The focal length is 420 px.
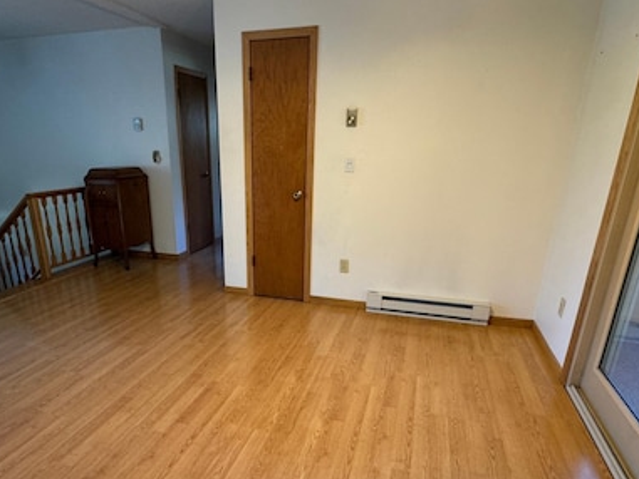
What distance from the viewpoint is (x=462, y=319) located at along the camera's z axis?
3.30m

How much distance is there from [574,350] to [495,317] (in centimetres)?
86

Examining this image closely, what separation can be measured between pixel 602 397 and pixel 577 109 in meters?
1.84

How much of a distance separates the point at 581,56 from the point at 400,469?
9.03 feet

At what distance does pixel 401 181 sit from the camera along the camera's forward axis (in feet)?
10.9

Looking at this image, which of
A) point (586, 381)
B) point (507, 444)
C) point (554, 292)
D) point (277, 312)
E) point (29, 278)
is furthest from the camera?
point (29, 278)

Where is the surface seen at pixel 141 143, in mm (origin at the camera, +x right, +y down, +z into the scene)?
(-2062, -1065, 4704)

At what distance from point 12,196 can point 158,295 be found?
3264 millimetres

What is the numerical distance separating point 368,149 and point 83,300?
9.10 feet

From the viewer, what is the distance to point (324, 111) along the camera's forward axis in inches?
132

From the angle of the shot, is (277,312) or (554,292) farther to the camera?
(277,312)

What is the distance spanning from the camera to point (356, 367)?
2.59 m

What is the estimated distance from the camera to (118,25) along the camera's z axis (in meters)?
4.41

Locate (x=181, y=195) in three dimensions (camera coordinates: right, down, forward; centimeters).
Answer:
(-167, -49, 487)

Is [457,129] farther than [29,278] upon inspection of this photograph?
No

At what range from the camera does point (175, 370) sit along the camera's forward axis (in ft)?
7.92

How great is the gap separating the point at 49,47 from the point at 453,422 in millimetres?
5570

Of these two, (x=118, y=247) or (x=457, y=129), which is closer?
(x=457, y=129)

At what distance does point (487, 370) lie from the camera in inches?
103

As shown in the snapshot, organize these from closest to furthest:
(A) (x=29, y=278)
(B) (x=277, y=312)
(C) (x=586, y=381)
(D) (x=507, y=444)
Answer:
(D) (x=507, y=444), (C) (x=586, y=381), (B) (x=277, y=312), (A) (x=29, y=278)

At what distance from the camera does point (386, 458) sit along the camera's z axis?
180 centimetres

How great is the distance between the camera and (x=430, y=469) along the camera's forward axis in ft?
5.72

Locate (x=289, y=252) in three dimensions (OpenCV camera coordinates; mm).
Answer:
(-295, 137, 3641)
